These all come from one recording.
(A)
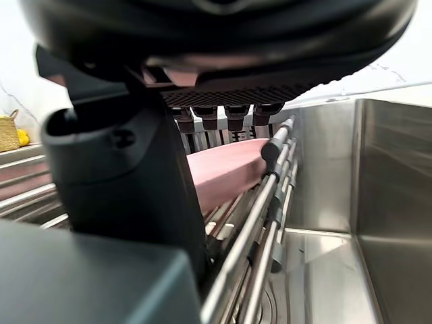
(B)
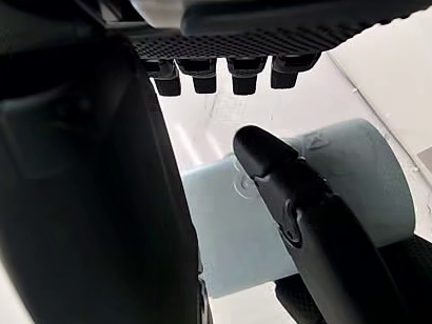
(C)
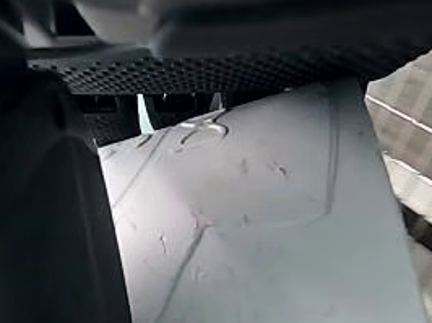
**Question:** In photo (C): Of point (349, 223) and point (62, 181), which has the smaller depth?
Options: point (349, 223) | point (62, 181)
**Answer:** point (62, 181)

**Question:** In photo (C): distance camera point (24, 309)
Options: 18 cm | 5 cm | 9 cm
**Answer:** 5 cm

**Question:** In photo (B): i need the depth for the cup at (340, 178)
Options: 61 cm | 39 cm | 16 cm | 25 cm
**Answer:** 16 cm

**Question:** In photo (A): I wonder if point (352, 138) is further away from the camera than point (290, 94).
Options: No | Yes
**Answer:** Yes

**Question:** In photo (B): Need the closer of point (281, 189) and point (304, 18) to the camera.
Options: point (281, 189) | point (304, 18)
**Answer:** point (304, 18)

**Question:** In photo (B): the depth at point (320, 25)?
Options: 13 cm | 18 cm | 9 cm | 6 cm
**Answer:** 6 cm

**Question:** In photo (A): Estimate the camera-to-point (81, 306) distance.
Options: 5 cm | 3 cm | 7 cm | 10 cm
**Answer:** 3 cm

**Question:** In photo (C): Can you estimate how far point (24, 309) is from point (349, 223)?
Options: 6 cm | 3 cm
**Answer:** 6 cm

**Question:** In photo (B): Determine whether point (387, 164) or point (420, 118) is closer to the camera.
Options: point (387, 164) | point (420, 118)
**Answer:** point (387, 164)

